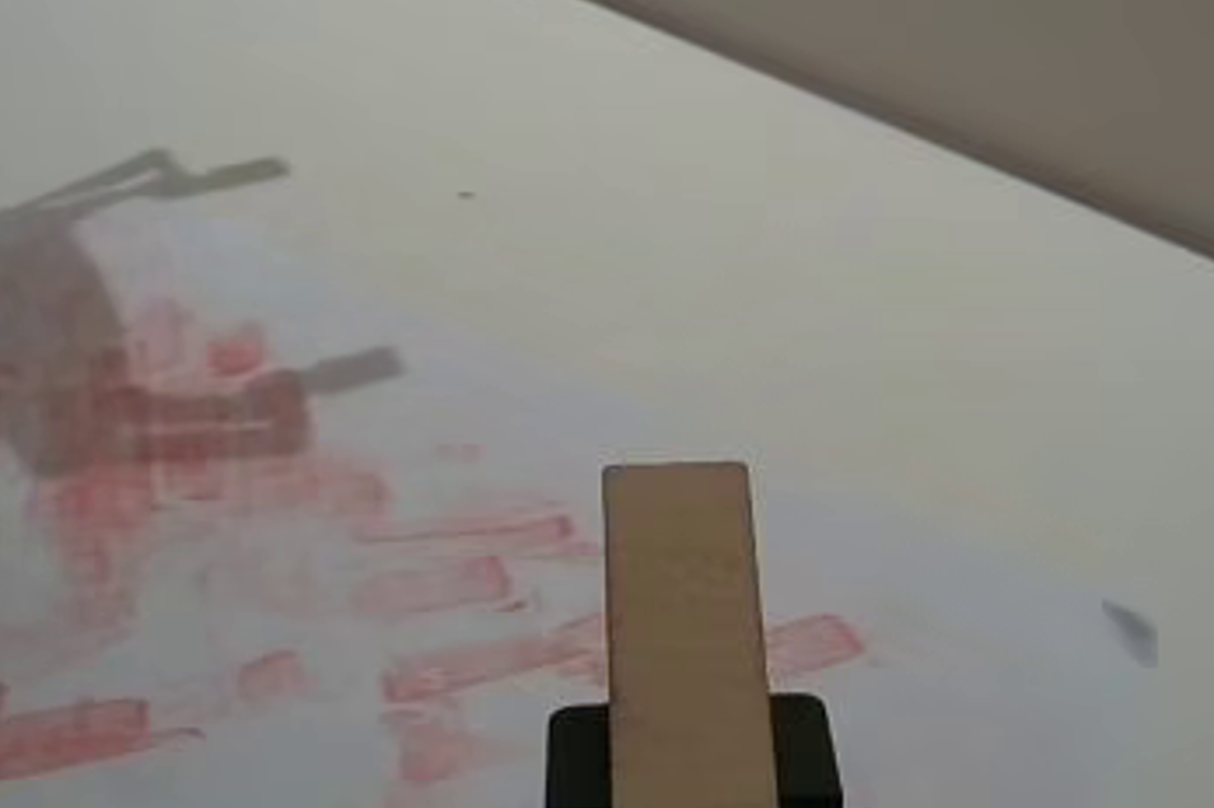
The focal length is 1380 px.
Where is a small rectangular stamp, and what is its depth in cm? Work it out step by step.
Position in the image: (683, 669)
Opposite edges: (611, 684), (768, 677)
Apparent size = sqrt((768 - 611)^2 + (684 - 677)^2) = 157 px
Real size: about 1.8 cm
Depth = focal length * real size / apparent size = 1380 * 1.8 / 157 = 15.8 cm
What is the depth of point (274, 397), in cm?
33.0
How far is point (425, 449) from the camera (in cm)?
32.2
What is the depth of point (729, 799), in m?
0.155
